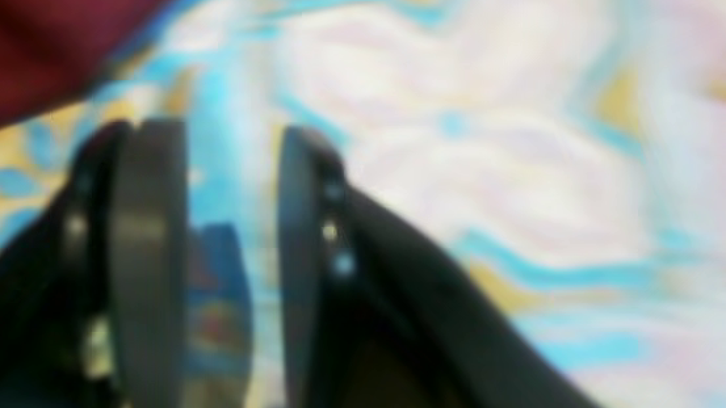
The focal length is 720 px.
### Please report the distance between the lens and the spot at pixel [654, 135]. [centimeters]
15.2 centimeters

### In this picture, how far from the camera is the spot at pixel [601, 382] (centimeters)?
14.3 centimeters

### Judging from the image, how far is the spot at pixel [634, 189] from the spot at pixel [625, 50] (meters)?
0.028 meters

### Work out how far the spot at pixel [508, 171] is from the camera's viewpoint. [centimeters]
15.1 centimeters

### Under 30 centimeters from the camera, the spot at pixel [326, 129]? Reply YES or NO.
YES

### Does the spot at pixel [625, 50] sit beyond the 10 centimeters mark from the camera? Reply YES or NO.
YES

